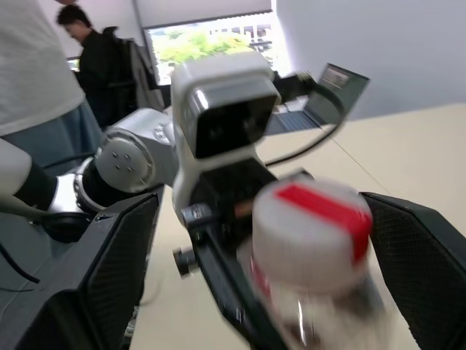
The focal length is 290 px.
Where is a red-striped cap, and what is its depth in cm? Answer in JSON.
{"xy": [313, 225], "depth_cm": 8.9}
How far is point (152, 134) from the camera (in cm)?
22.6
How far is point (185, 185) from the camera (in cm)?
16.8
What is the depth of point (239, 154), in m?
0.16
